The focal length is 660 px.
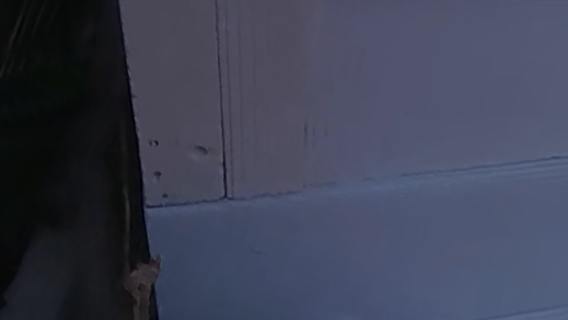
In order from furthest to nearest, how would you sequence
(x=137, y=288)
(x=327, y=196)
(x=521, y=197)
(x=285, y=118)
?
(x=521, y=197)
(x=327, y=196)
(x=285, y=118)
(x=137, y=288)

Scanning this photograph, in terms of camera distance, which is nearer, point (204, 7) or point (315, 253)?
point (204, 7)

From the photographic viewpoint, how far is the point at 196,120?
0.547m

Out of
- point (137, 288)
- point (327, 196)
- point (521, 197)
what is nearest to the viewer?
point (137, 288)

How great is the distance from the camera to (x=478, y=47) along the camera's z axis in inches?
32.03

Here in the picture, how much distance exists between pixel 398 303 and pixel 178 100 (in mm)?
355

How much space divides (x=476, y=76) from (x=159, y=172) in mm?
496

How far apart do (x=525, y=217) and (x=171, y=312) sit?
38.7 cm

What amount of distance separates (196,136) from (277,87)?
8.1 cm

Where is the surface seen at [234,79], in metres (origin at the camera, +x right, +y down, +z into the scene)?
(-0.040, -0.064, 0.528)

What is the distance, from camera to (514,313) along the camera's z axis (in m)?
0.769

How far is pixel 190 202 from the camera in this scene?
59.5 cm

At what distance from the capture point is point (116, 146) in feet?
2.190

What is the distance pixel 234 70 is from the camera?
1.721ft

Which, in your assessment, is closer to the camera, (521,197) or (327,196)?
(327,196)

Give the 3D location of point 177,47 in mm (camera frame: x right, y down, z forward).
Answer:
(-82, -86, 508)

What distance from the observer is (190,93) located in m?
0.529

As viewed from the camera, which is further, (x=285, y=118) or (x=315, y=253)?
(x=315, y=253)

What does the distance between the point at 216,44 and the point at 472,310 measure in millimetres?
449

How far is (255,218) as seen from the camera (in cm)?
61.2

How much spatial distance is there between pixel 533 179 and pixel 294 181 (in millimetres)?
260

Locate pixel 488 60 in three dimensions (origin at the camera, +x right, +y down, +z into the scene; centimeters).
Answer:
(26.4, -12.7, 85.7)

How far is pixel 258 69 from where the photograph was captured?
0.528m
